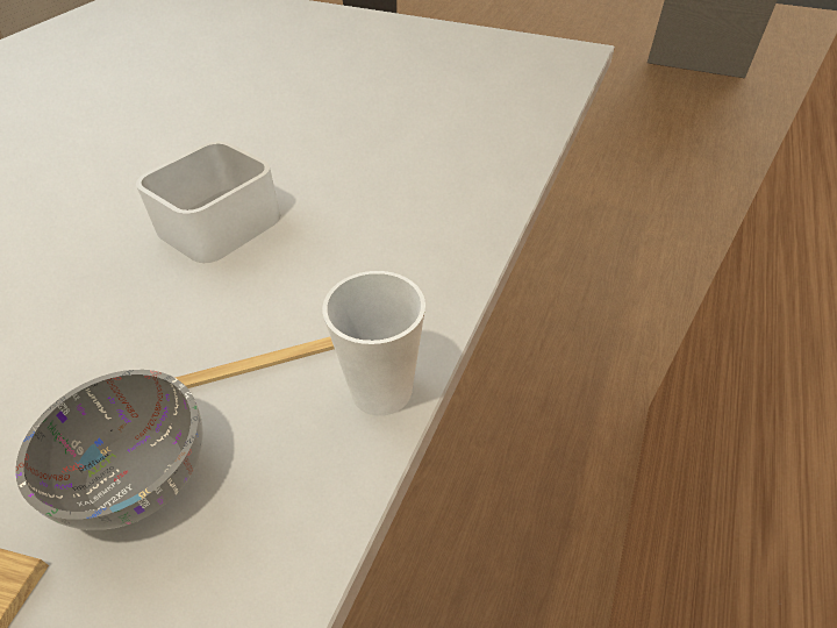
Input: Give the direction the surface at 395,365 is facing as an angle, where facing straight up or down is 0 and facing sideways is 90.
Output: 84 degrees
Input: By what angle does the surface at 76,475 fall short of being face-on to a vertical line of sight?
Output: 47 degrees
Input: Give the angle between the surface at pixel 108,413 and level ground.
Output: 62 degrees
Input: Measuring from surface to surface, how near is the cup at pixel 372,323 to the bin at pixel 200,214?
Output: 0.200 meters
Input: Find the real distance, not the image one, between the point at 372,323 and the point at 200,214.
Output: 0.212 meters
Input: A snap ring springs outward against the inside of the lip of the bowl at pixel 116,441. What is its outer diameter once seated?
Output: 0.101 meters
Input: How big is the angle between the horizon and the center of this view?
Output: 46 degrees
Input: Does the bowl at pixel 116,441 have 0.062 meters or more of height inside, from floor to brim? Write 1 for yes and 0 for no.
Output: 0
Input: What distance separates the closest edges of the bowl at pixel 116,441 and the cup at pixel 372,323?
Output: 0.100 meters
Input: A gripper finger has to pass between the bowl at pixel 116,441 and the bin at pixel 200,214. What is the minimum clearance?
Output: 0.172 meters
